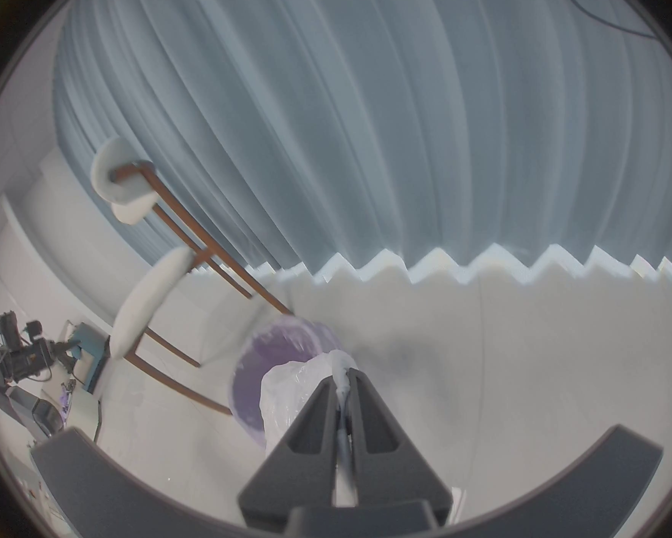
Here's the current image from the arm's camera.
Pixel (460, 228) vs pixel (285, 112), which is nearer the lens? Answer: pixel (285, 112)
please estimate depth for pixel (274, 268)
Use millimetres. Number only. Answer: 914
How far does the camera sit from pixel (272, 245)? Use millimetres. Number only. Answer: 811
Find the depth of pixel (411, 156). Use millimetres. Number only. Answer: 390
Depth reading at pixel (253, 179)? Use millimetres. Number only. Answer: 542
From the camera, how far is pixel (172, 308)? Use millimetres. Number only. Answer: 1313
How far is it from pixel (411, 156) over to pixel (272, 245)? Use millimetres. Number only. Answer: 627
